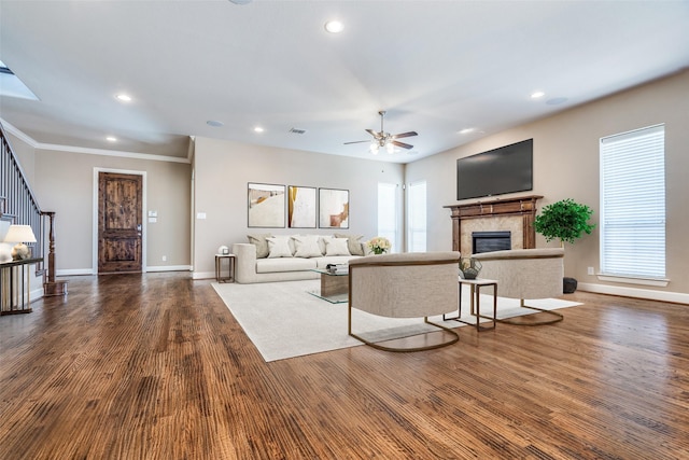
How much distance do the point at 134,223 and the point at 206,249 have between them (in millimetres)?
2596

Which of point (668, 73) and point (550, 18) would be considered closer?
point (550, 18)

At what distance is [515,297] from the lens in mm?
3127

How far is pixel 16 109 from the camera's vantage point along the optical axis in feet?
16.5

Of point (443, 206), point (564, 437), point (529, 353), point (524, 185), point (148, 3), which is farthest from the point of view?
point (443, 206)

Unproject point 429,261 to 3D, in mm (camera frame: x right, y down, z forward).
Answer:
(618, 228, 2363)

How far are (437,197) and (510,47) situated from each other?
4533mm

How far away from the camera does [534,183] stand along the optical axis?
564 centimetres

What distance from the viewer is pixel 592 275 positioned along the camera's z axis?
191 inches

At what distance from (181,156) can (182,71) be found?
15.6 feet

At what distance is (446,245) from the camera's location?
746 cm

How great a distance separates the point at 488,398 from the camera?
1.64 metres

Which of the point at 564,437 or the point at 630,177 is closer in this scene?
the point at 564,437

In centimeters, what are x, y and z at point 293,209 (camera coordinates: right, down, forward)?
(-115, -46, 729)

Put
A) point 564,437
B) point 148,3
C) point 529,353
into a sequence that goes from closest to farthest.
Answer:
point 564,437
point 529,353
point 148,3

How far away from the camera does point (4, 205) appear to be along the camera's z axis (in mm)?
3740

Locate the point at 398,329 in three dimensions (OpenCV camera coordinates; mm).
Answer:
(484, 882, 2879)

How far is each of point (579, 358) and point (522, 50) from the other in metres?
3.01

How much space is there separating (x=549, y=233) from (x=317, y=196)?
15.4ft

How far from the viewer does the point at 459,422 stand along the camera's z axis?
142cm

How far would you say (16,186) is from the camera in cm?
404

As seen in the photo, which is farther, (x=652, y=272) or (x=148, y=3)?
(x=652, y=272)

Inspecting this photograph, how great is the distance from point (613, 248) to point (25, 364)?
6.48 meters
